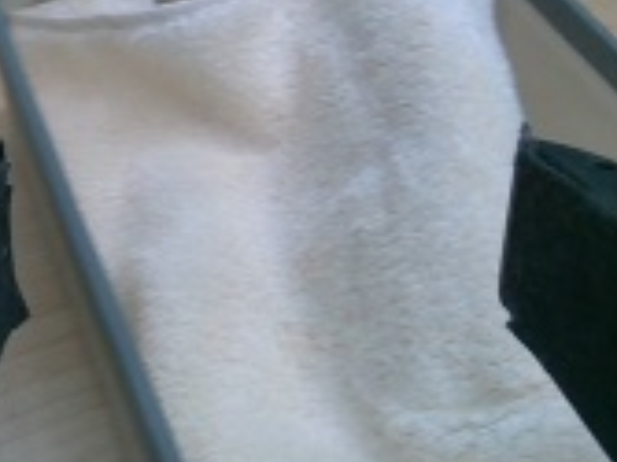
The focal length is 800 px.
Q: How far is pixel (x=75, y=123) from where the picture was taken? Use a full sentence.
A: Measured from the camera, pixel (x=75, y=123) is 26 cm away.
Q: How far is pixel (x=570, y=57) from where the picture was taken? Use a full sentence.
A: Measured from the camera, pixel (x=570, y=57) is 29 cm away.
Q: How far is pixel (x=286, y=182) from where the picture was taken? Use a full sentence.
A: Measured from the camera, pixel (x=286, y=182) is 26 cm away.
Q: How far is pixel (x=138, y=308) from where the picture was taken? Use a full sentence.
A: Measured from the camera, pixel (x=138, y=308) is 23 cm away.
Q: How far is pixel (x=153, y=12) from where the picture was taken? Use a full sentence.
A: Measured from the camera, pixel (x=153, y=12) is 25 cm away.
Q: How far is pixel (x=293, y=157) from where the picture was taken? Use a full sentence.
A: Measured from the camera, pixel (x=293, y=157) is 27 cm away.
